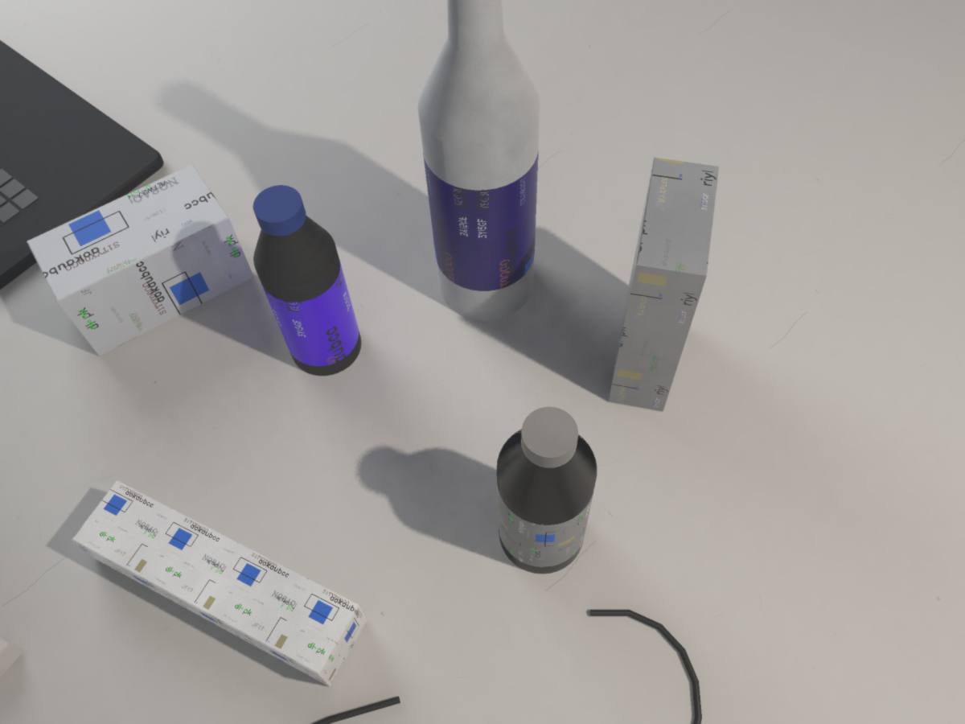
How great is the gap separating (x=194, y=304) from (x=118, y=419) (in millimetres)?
108

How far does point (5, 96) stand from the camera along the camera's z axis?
812 mm

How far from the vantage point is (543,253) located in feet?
2.347

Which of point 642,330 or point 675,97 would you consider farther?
point 675,97

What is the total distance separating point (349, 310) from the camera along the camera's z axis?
627 millimetres

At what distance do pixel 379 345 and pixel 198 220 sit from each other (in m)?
0.162

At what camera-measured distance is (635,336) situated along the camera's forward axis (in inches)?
22.15

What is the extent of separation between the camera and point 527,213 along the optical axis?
59.8 cm

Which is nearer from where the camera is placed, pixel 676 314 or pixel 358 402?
pixel 676 314

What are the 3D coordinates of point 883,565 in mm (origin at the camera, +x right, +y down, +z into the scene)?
(264, 134, 575)

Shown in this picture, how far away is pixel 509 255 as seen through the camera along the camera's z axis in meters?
0.620

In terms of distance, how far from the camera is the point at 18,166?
766mm

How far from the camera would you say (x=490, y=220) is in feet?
1.905

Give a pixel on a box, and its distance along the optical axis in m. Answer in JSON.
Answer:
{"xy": [664, 281], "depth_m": 0.507}

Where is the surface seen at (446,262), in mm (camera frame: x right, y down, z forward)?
(-26, -73, 638)

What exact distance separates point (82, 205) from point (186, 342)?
171 millimetres

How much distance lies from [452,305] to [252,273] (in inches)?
6.56
